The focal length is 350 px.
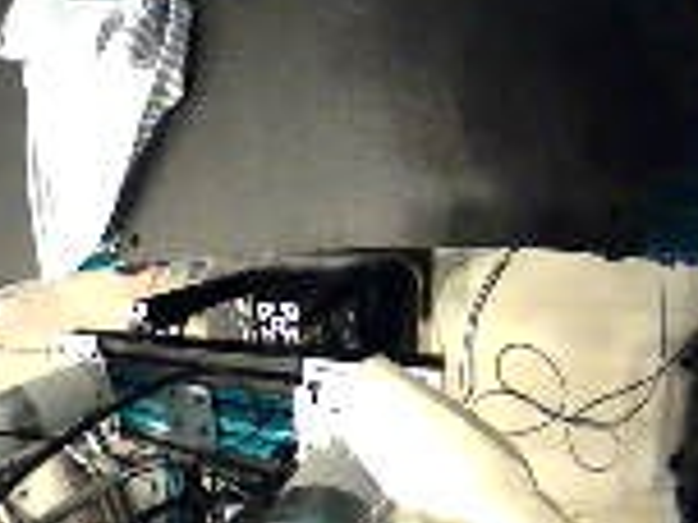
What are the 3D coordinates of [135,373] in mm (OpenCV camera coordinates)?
(-290, 150, 399)

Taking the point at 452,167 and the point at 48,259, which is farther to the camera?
the point at 48,259

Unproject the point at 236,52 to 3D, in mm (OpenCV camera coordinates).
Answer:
(-74, -164, 244)

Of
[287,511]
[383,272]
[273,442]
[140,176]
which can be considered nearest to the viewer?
[287,511]

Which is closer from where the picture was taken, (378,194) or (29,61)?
(378,194)

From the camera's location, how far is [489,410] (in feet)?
3.344

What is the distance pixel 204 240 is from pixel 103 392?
0.374 meters

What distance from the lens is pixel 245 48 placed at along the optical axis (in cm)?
24.2

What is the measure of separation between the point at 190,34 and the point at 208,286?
452 millimetres

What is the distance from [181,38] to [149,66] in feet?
0.108

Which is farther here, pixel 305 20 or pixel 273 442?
pixel 273 442

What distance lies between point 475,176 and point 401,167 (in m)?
0.044

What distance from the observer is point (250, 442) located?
362 millimetres

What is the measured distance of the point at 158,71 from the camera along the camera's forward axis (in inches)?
8.66

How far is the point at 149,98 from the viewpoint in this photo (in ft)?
0.766

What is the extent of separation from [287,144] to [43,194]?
1.012 ft

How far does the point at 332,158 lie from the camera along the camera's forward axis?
0.769 ft

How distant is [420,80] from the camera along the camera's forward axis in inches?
8.43

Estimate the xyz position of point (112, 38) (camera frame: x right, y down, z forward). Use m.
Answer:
(-0.157, -0.179, 0.202)

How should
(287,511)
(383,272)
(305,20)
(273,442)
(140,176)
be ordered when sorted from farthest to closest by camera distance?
(383,272) → (273,442) → (140,176) → (305,20) → (287,511)

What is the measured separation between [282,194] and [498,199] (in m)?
0.139

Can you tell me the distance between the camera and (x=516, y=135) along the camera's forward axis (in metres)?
0.203

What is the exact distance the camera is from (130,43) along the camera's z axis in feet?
0.675
